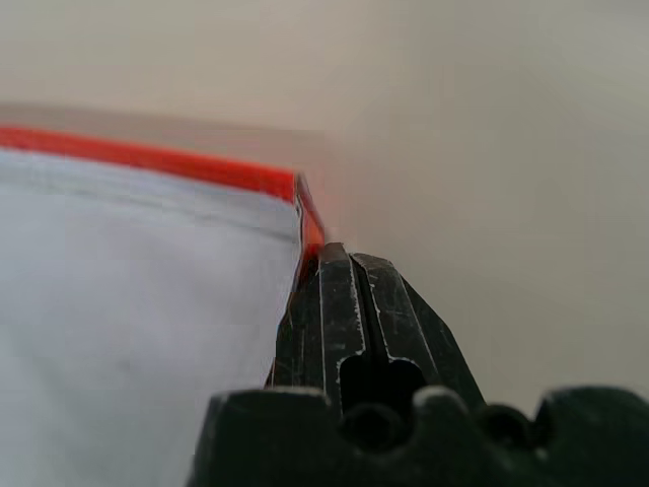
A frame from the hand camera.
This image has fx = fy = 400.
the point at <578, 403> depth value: 55mm.
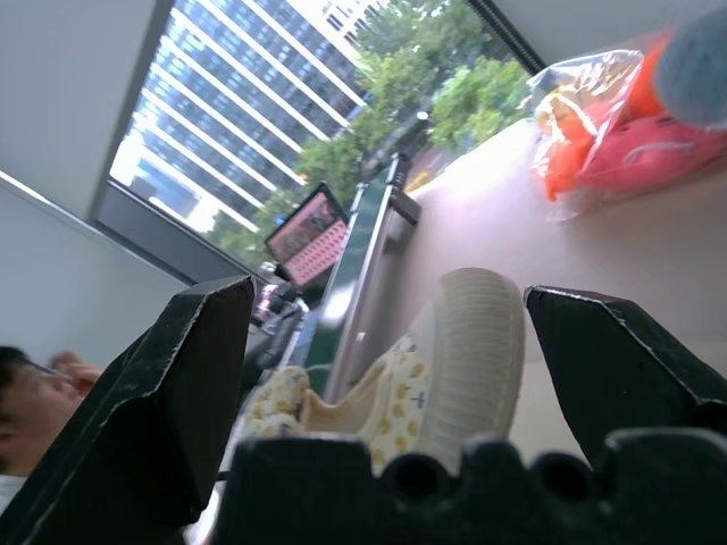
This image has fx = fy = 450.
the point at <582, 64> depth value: 353mm.
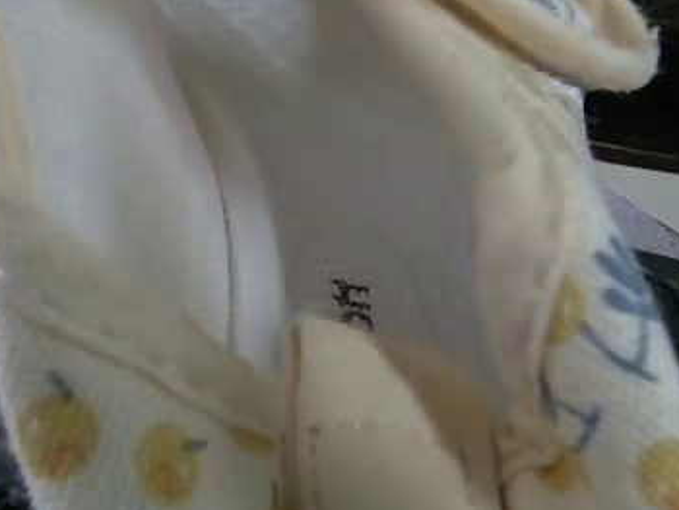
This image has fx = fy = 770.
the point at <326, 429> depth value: 71mm.
